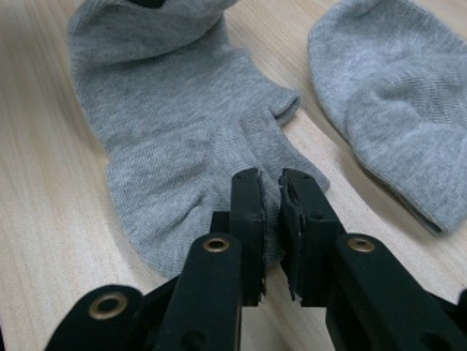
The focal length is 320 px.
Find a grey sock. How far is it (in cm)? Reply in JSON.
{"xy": [184, 108], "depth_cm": 12.5}
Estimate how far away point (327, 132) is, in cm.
13.3
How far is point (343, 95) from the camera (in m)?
0.13
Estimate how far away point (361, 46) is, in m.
0.14
